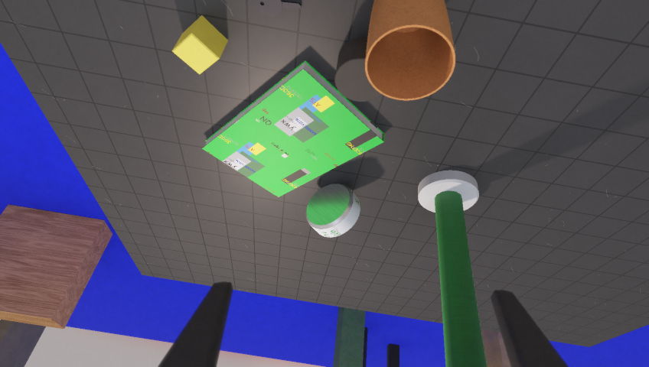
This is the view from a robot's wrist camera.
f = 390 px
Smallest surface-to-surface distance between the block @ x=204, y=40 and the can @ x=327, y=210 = 27.0 cm
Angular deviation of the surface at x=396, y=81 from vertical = 1 deg
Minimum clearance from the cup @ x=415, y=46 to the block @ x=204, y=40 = 16.6 cm
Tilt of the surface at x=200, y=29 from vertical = 0 deg
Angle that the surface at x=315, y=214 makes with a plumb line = 0 deg
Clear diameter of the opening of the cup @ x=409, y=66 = 6.9 cm
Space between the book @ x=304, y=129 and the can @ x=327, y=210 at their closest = 2.8 cm
